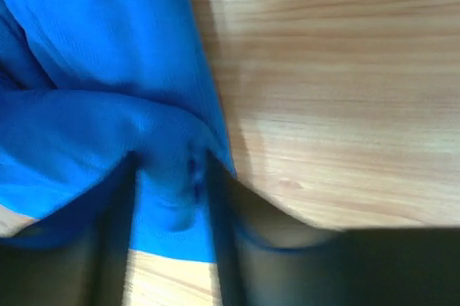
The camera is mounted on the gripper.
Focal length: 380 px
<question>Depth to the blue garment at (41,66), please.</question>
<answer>16.2 cm.</answer>
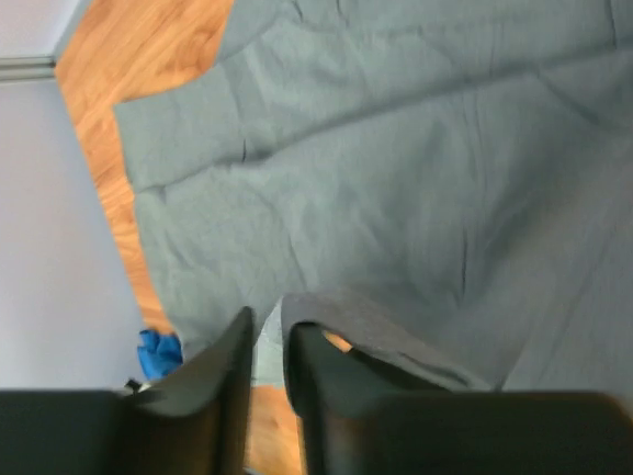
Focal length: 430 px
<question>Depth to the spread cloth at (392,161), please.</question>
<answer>29.6 cm.</answer>
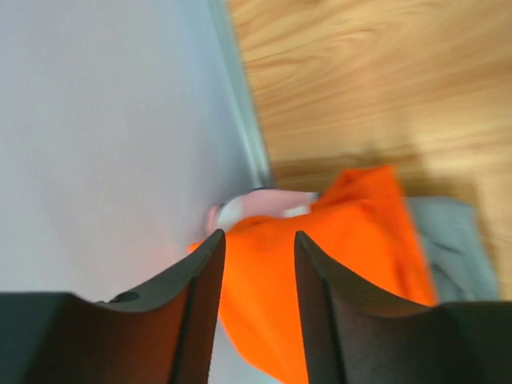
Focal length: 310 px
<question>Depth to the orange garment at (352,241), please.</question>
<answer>24.0 cm.</answer>
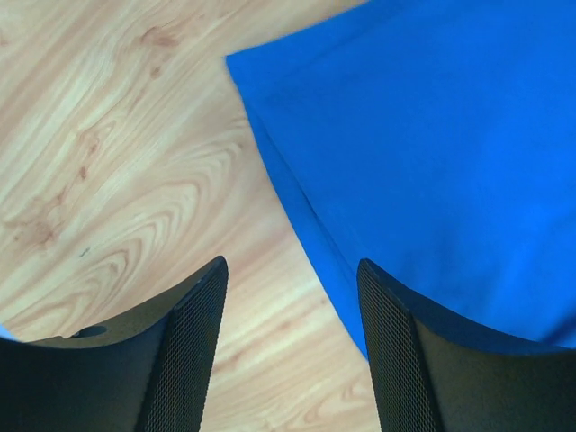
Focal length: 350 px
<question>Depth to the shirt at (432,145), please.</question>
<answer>21.7 cm.</answer>
